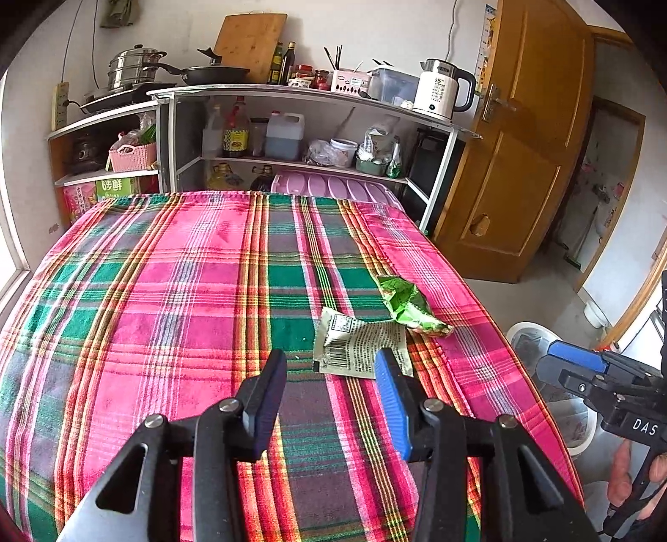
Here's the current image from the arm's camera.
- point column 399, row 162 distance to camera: 1117 millimeters.
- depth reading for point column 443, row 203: 1071 millimeters.
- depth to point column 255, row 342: 188 millimeters.
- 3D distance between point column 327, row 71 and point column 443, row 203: 803 millimeters.
